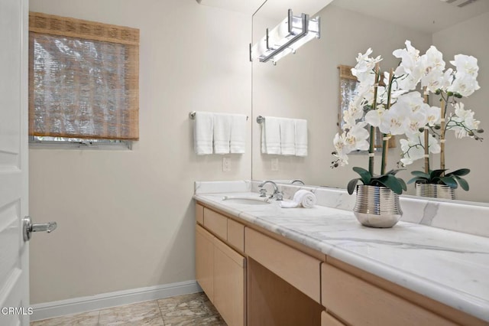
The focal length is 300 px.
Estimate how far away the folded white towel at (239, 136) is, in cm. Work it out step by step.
Opposite edges: (238, 114), (237, 153)
Actual size ≈ 33.4 cm
Size in pixels = √((238 - 237)² + (153 - 114)²) = 39 px
Distance from the camera = focal length · actual size / size in pixels = 300 · 33.4 / 39 = 256.9 cm
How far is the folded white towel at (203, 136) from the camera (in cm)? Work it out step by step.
Opposite edges: (203, 111), (203, 155)
Actual size ≈ 34.7 cm
Size in pixels = 155 - 111 = 44 px
Distance from the camera = focal length · actual size / size in pixels = 300 · 34.7 / 44 = 236.6 cm
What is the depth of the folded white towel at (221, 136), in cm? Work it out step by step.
Opposite edges: (222, 113), (222, 154)
Actual size ≈ 33.5 cm
Size in pixels = 154 - 113 = 41 px
Distance from the camera = focal length · actual size / size in pixels = 300 · 33.5 / 41 = 245.1 cm
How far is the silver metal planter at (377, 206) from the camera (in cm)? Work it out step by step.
Opposite edges: (353, 211), (402, 211)
Actual size ≈ 17.4 cm
Size in pixels = 402 - 353 = 49 px
Distance from the camera = focal length · actual size / size in pixels = 300 · 17.4 / 49 = 106.5 cm
